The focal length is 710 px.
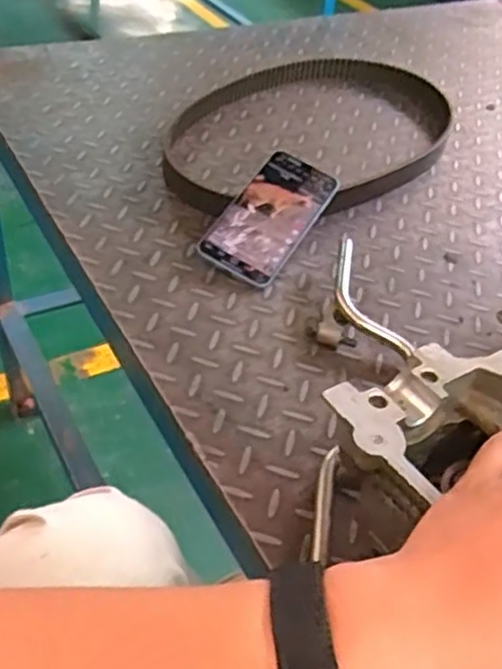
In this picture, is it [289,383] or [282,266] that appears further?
[282,266]

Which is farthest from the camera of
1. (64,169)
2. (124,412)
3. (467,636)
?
(124,412)

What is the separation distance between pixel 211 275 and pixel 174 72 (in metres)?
0.39

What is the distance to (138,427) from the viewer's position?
132.4 centimetres

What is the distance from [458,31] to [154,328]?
772 millimetres

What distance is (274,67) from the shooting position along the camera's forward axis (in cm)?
89.9

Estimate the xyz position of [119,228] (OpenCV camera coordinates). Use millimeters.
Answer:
(-125, -101, 674)

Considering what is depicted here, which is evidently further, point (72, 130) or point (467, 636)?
point (72, 130)

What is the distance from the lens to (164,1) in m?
2.54

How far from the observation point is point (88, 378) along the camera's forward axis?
4.510 ft

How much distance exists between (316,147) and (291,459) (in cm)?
43.1

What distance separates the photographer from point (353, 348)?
23.19 inches

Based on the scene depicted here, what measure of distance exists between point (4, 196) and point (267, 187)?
128.6 centimetres

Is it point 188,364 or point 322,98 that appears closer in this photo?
point 188,364

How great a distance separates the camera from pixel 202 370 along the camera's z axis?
557 mm

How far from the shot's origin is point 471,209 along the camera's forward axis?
76.1cm

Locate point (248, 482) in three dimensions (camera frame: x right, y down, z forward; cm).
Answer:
(-0.2, 10.1, 49.0)

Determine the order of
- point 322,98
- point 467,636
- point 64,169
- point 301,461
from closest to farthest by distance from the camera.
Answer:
point 467,636 → point 301,461 → point 64,169 → point 322,98

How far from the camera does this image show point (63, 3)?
2487mm

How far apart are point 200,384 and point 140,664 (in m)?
0.29

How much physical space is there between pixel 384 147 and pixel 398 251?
19.4 centimetres

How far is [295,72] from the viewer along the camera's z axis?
0.91 m

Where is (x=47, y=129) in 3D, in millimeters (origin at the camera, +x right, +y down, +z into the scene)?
(-224, -225, 775)
